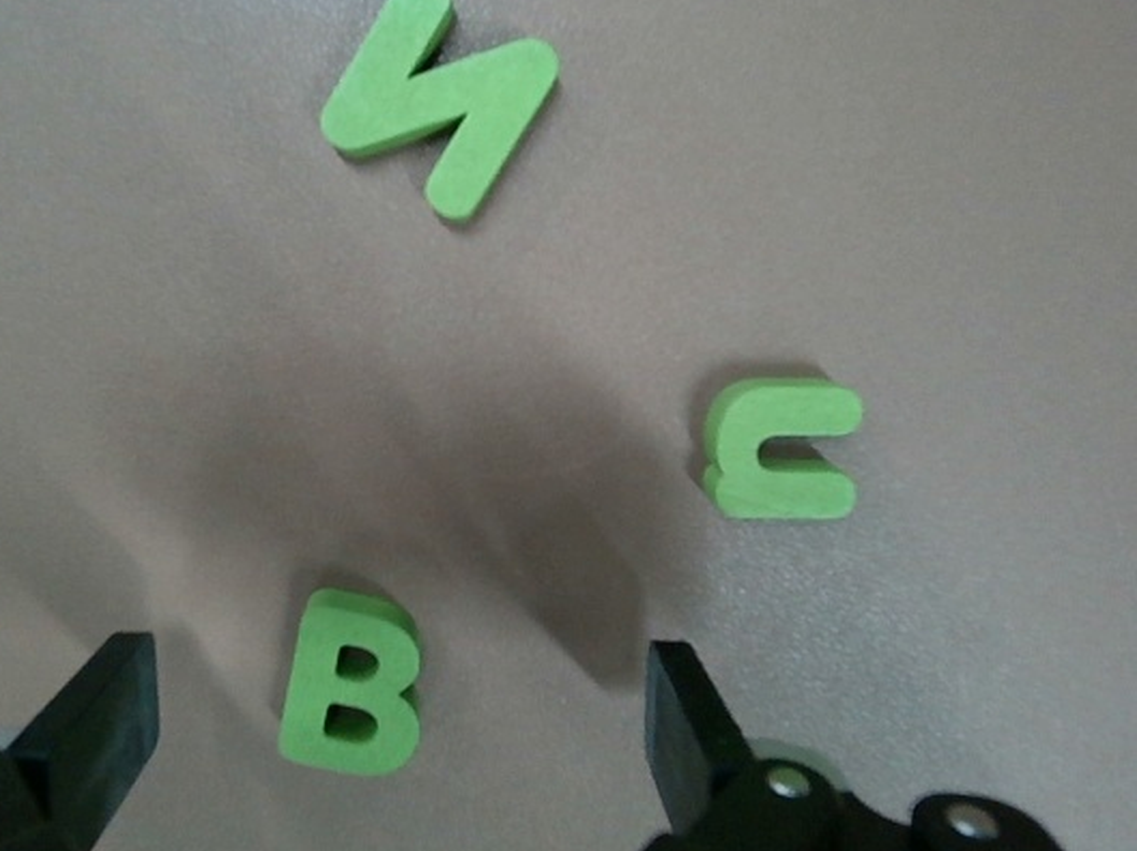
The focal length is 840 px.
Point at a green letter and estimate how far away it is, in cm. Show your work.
Position in the image: (351, 720)
Opposite edges: (342, 772), (375, 599)
Size in the image = √((375 − 342)² + (772 − 599)²) = 176 px
Real size ≈ 3.3 cm
Distance from the camera = focal length × real size / size in the image = 840 × 3.3 / 176 = 15.8 cm
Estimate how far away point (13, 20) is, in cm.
14.2
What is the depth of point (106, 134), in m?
0.145
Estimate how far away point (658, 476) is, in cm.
15.1
